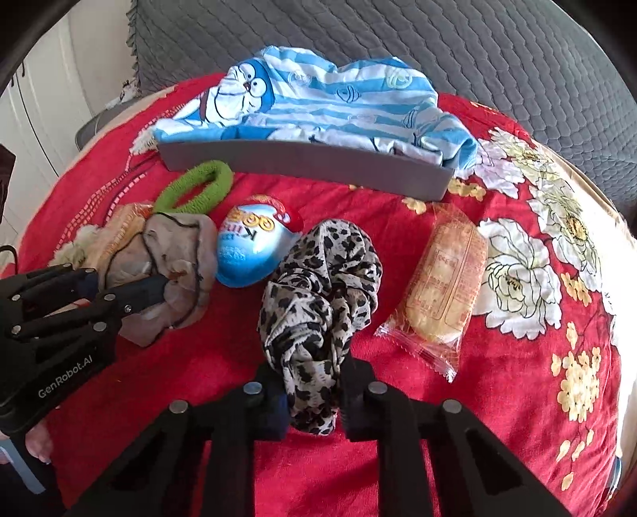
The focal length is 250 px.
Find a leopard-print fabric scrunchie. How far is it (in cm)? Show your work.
Pixel: (319, 297)
Endpoints: (262, 304), (352, 335)
Size in the image = √((352 - 262)² + (335 - 304)²) = 95 px
True size ≈ 4.0 cm
Depth = focal length × true size / size in the image = 250 × 4.0 / 95 = 10.5 cm
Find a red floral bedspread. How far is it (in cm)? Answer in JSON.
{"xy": [514, 334], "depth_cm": 12.0}
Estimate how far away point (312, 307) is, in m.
0.096
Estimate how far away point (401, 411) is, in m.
0.065
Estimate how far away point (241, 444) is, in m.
0.053
